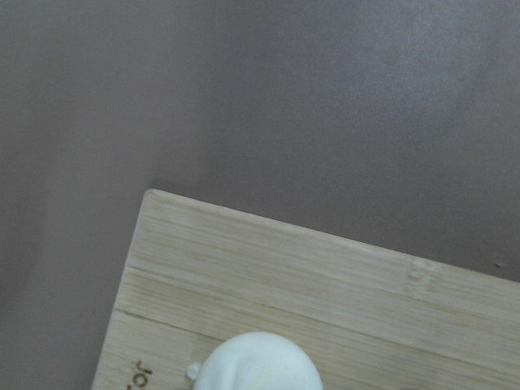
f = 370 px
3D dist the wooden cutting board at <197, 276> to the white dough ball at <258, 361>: 54 mm
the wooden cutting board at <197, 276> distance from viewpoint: 192 mm
